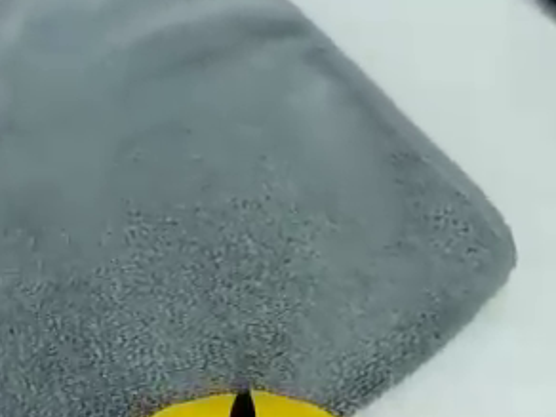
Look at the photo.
1. i need the depth for the spot at 84,235
Spell it out.
Thirteen centimetres.
2. What is the depth value of the spot at 221,218? Spell it out.
Fourteen centimetres.
3. Next: the spot at 402,84 or the spot at 168,237, which is closer to the camera?
The spot at 168,237.
4. Depth order question: does the spot at 189,132 come after the spot at 315,280 going away from the camera? Answer yes or no.
Yes.
5. What's the range from the camera to the spot at 46,18? Spell it out.
Twenty centimetres.
